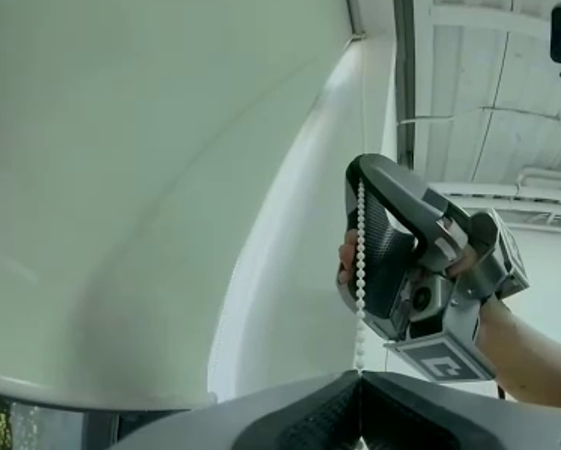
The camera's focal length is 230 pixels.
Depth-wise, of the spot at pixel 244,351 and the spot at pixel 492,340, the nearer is the spot at pixel 492,340.
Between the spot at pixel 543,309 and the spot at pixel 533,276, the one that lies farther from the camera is the spot at pixel 533,276.
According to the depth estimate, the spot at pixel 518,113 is 38.5 in from the camera.
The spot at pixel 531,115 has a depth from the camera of 36.1 in.
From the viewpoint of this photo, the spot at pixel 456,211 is 6.0 in away.
